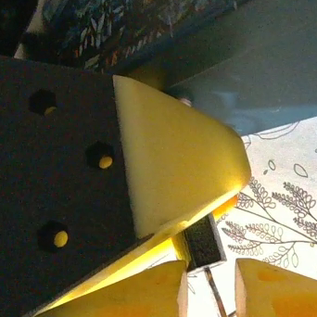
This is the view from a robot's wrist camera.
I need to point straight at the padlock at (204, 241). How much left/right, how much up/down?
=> 0.2 cm to the left, 0.9 cm up
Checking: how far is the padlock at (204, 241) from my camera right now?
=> approximately 9.3 cm
